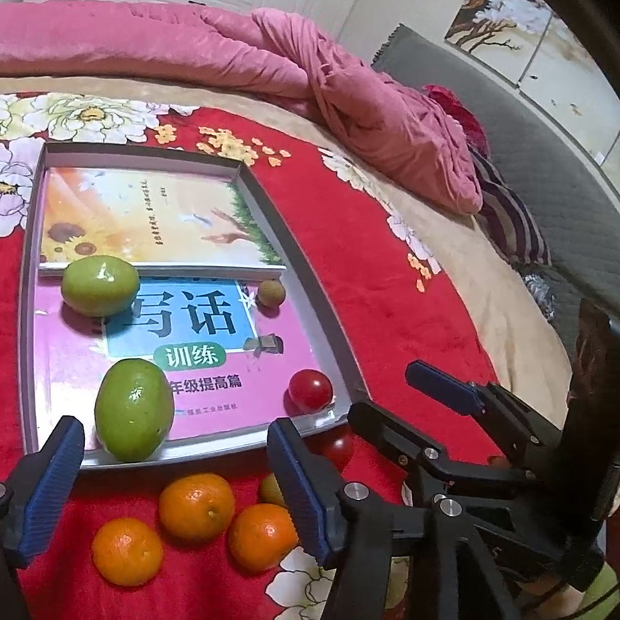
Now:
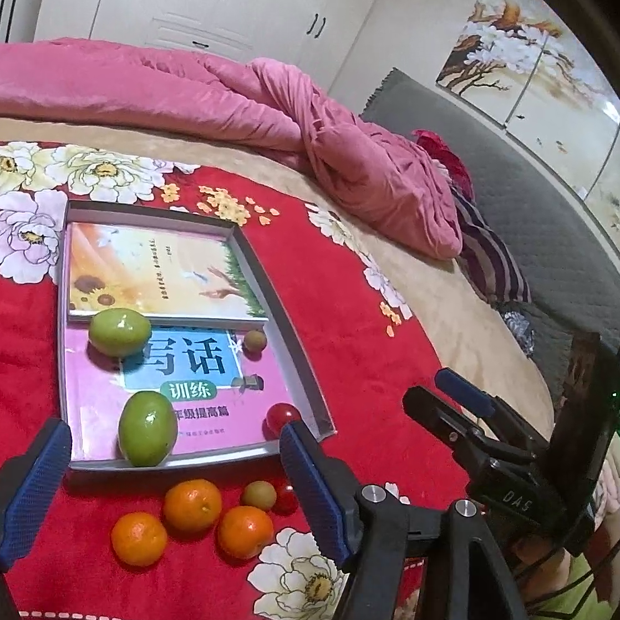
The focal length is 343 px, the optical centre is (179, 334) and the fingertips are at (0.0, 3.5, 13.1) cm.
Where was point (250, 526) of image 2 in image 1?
[269, 529]
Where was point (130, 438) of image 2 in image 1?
[108, 423]
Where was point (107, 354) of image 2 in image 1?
[85, 314]
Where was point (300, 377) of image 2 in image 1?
[327, 337]
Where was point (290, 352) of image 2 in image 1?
[314, 307]
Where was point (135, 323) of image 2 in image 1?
[118, 272]
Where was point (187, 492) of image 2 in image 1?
[187, 492]
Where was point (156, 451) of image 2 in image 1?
[143, 438]
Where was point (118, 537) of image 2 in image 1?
[98, 552]
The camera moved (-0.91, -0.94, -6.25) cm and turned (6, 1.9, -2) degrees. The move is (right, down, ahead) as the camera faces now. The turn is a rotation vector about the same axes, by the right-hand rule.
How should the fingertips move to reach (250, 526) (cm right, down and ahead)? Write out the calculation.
Match in image 1: (269, 529)
Lens distortion: significant, but it mostly cancels in the depth
Corrected for the turn = (269, 529) rotated by (-6, -1.9, 2) degrees = (255, 581)
Parallax in y = 581 − 526 = 55 px
Pixels from centre = 581 − 334 = 247 px
Depth = (focal length × move down − pixels from centre × move ahead) / parallax = (343 × (-0.94) − 247 × (-6.25)) / 55 = (-322.42 − (-1543.75)) / 55 = 1221.33 / 55 = 22.2 cm
Right of the camera ≈ 5.3 cm
Down from the camera ≈ 14.2 cm
From the fingertips = (right, down, depth) − fingertips = (5.3, 14.2, 22.2) − (0.0, 3.5, 13.1) = (5.3, 10.7, 9.1) cm
If I closed now, would that point be between the fingertips? no
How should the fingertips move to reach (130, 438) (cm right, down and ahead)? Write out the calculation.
Match in image 1: (108, 423)
Lens distortion: small
Corrected for the turn = (108, 423) rotated by (-6, -1.9, 2) degrees = (90, 461)
Parallax in x = 90 − 130 = -40 px
Pixels from centre = 90 − 179 = -89 px
Depth = (focal length × move right − pixels from centre × move ahead) / parallax = (343 × (-0.91) − (-89) × (-6.25)) / (-40) = (-312.13 − 556.25) / (-40) = -868.38 / (-40) = 21.7 cm
Right of the camera ≈ -3.3 cm
Down from the camera ≈ 6.9 cm
From the fingertips = (right, down, depth) − fingertips = (-3.3, 6.9, 21.7) − (0.0, 3.5, 13.1) = (-3.3, 3.4, 8.6) cm
If I closed now, would that point be between the fingertips? no
